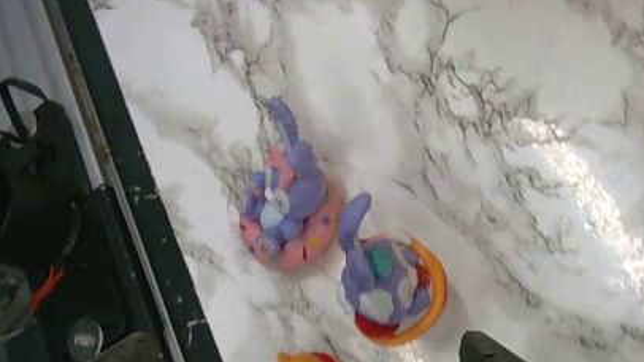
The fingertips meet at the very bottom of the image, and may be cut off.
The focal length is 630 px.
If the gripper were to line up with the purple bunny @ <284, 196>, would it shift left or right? Pretty sure it's left.
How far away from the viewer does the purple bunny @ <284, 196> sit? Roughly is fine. Approximately 31 cm.
